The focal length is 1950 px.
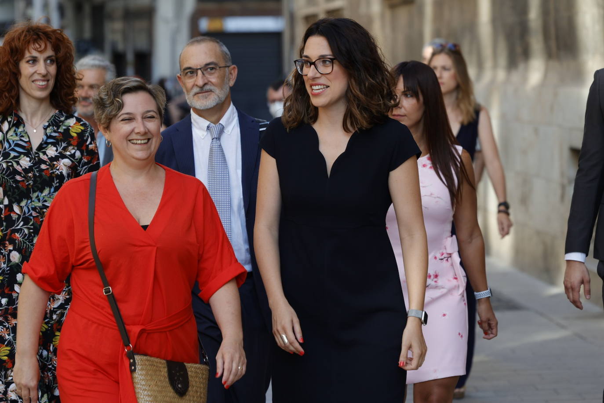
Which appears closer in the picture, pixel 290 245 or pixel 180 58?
pixel 290 245

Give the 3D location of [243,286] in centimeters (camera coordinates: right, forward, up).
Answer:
(-29, 965, -42)

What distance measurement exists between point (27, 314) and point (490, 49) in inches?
687

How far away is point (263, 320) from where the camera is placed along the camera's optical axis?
9669mm

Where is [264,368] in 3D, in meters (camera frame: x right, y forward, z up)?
(-0.19, 9.79, -0.84)

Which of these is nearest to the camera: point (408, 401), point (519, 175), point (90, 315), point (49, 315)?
point (90, 315)

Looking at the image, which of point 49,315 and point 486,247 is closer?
point 49,315

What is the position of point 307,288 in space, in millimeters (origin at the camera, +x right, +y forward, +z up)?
(19, 7503, -336)

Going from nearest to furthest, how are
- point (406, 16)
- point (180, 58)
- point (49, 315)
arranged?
point (49, 315) < point (180, 58) < point (406, 16)

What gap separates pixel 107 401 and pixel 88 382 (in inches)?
4.7

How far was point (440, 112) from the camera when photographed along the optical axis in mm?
9885

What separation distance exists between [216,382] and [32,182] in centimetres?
128

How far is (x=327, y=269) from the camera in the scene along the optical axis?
24.3ft

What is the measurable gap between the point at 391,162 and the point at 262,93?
7248 cm

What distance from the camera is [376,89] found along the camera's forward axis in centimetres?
763

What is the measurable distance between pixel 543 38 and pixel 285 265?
43.6ft

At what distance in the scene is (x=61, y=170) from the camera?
30.7ft

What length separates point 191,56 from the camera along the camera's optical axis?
10.5 m

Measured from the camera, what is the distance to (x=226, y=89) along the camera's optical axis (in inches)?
411

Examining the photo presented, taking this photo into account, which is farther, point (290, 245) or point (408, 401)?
point (408, 401)

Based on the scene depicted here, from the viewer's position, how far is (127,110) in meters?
7.55

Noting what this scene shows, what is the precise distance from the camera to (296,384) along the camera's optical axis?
7650mm

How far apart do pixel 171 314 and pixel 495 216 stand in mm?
16254
